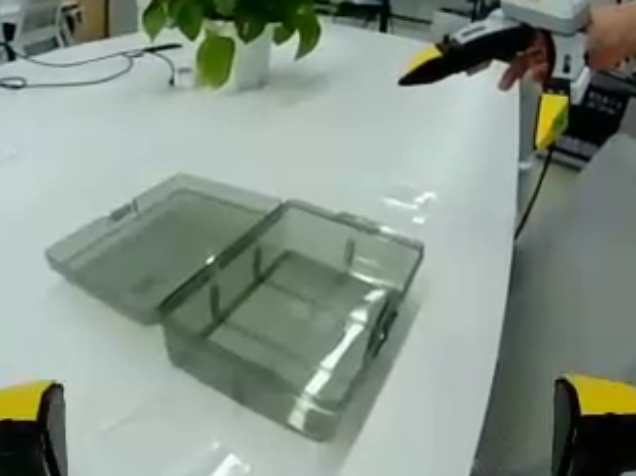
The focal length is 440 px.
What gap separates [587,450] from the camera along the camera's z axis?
0.071 m

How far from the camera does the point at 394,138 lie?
2.065 ft

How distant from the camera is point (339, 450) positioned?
0.220 meters

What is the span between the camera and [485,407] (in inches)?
9.92

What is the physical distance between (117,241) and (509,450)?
312 mm

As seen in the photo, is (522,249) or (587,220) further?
(522,249)

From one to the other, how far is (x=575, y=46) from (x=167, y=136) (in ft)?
1.623

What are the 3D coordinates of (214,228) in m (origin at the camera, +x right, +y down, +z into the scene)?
(-0.082, -0.007, 0.337)

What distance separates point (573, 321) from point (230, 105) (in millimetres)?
580

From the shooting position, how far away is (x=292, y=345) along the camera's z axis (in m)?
0.279

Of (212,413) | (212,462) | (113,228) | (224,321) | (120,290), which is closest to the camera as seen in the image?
(212,462)

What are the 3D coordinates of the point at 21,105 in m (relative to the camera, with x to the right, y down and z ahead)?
(-0.508, -0.215, 0.588)

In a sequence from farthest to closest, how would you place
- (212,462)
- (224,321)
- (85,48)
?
(85,48) → (224,321) → (212,462)

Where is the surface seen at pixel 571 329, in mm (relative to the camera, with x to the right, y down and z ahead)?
(183, 70, 270)

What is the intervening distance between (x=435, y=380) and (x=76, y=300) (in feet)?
0.846

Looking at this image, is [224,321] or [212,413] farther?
[224,321]

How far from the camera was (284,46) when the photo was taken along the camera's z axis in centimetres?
116.6

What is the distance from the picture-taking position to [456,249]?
0.402 metres

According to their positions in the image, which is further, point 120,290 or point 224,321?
point 224,321

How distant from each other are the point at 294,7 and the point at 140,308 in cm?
59.5

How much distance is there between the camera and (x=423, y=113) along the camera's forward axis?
75.8 cm

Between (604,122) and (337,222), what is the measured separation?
2959 mm

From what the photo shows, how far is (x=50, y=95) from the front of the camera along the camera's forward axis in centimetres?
64.4
